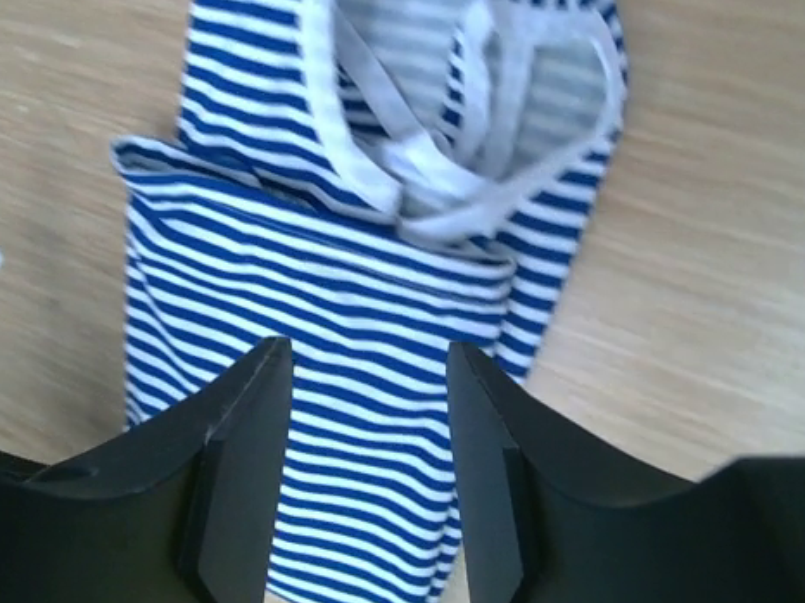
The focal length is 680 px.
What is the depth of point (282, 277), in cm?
26.8
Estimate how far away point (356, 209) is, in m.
0.255
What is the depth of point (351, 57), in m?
0.256
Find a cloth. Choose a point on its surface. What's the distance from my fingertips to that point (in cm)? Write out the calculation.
Where the fingertips would meet: pixel (364, 354), depth: about 14.9 cm
Cloth: pixel (372, 194), depth: about 24.8 cm
Ahead = object depth - fingertip depth = 24.8 - 14.9 = 9.9 cm
Right of the fingertips: about 0.1 cm
Down from the fingertips: about -4.6 cm
Distance = sqrt(ahead^2 + right^2 + down^2) = sqrt(9.9^2 + 0.1^2 + (-4.6)^2) = 10.9 cm
